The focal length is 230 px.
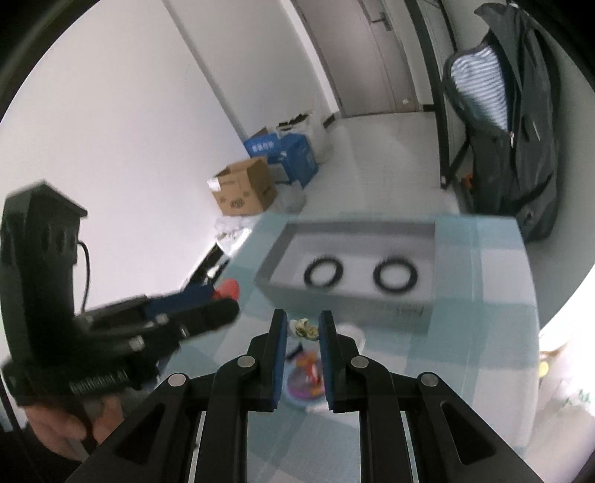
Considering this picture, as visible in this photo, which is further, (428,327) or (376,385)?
(428,327)

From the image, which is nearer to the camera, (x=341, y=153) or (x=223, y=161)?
(x=223, y=161)

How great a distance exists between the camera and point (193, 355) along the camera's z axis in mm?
273

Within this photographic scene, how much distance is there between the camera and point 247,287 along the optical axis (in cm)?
32.9

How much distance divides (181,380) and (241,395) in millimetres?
23

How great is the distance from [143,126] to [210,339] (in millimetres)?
1008

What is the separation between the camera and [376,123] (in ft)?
5.780

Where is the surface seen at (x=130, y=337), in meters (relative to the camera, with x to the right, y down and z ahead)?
(-0.086, 0.040, 0.084)

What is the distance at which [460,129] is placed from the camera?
86.6cm

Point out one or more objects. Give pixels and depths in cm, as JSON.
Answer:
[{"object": "small white-and-yellow flower trinket", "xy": [304, 328], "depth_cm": 11.6}]

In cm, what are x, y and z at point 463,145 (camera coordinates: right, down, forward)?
(92.7, -65.5, 98.0)

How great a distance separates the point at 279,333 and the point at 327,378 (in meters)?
0.029

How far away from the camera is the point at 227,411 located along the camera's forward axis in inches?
2.06

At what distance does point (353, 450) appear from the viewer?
0.469 ft

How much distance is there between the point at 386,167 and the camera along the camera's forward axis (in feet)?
3.933

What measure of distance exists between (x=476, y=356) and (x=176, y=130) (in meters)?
1.260

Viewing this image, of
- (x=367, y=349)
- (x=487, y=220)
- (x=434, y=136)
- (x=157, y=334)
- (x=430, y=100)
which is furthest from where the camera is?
(x=430, y=100)

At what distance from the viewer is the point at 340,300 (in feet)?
0.654
